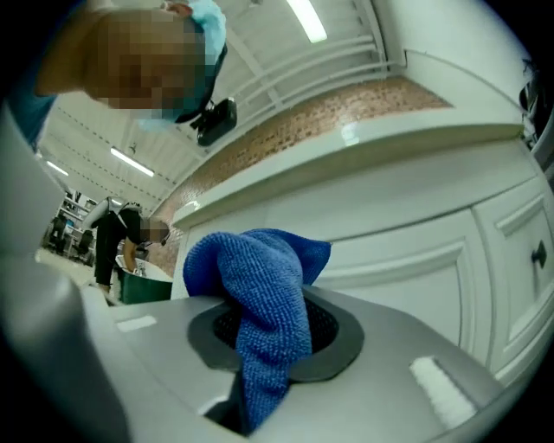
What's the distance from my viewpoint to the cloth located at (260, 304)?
Approx. 5.5 cm.
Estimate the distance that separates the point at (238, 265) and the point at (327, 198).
Approx. 15.6 cm.
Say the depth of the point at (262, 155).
Approx. 113.0 cm.
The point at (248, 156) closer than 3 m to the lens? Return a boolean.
True
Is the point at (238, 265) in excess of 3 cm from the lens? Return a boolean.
True
